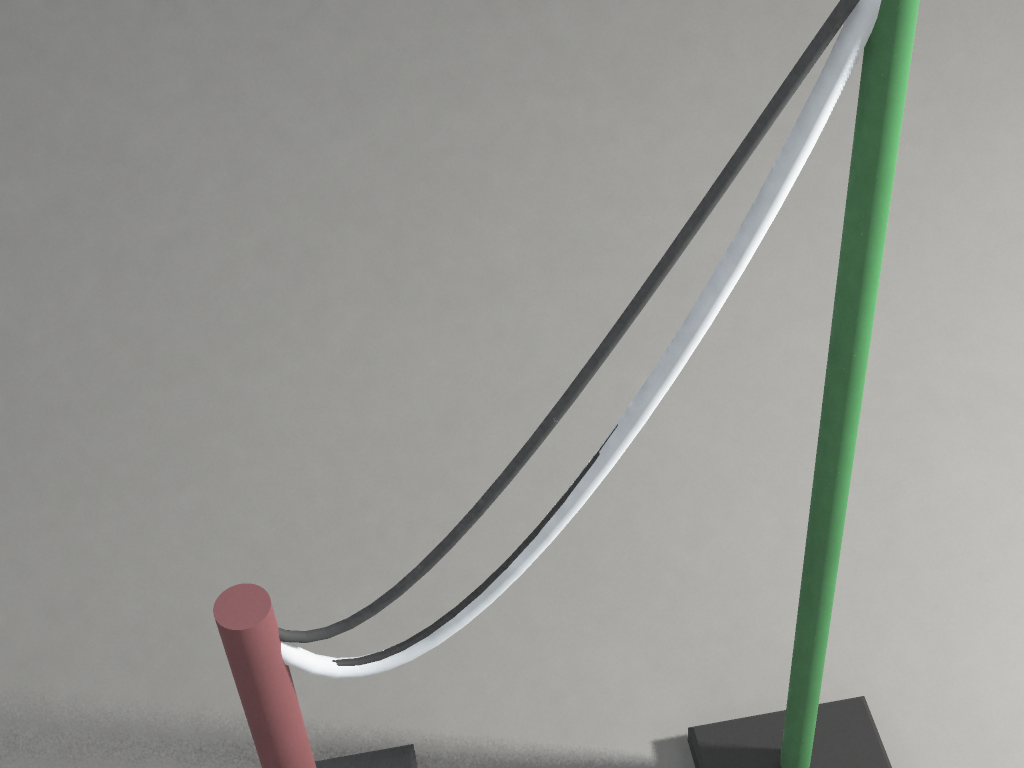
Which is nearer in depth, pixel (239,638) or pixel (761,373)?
pixel (239,638)

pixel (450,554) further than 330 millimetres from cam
yes

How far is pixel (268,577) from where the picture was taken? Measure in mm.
800 millimetres

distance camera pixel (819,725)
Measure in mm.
705 millimetres

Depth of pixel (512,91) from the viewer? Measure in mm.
1084 millimetres

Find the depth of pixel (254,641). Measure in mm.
553 millimetres

